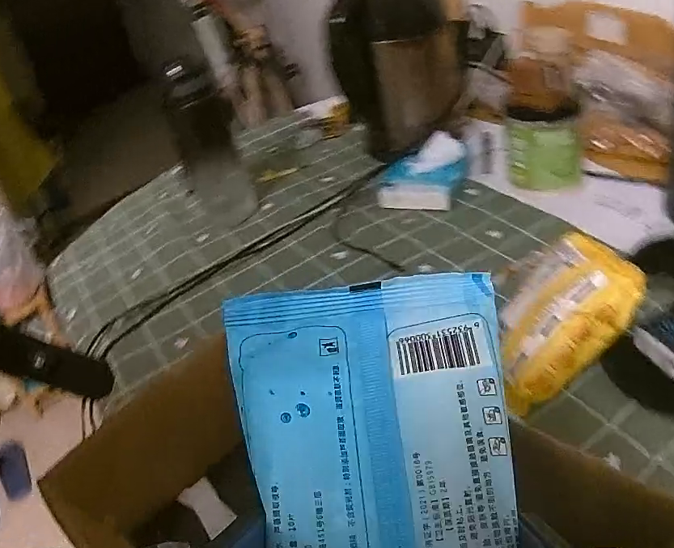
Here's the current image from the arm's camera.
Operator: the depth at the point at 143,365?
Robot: 600 millimeters
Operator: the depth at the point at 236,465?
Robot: 343 millimeters
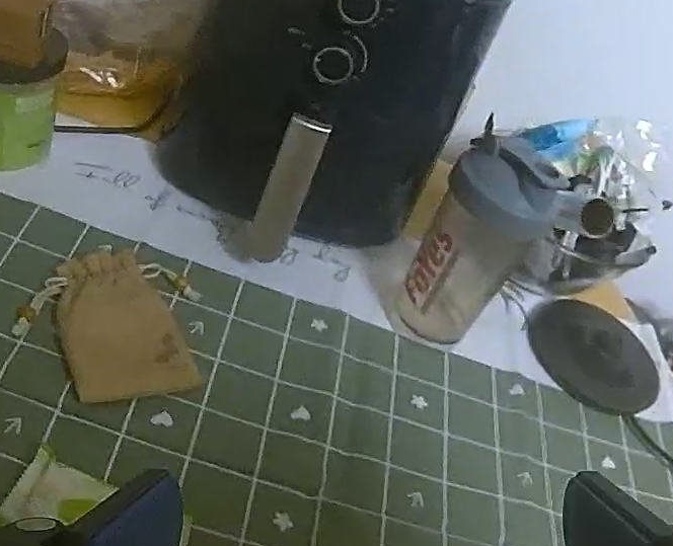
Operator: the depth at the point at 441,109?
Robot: 639 millimeters
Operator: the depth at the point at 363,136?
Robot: 626 millimeters
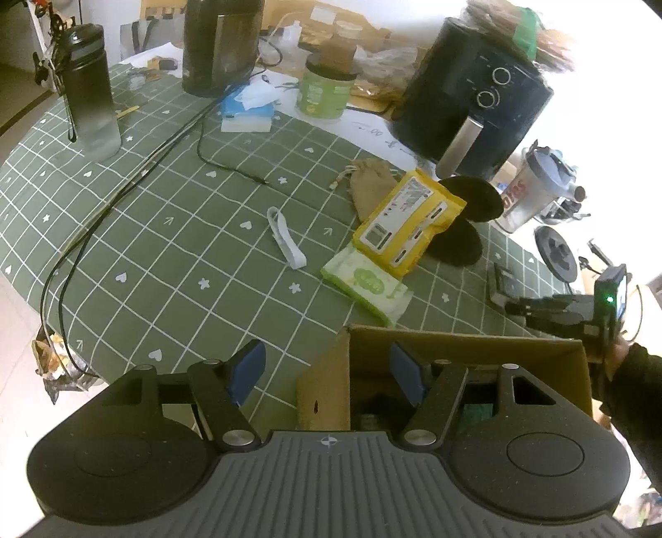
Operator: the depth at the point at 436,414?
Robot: 65 millimeters
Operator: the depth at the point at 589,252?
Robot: 733 millimeters
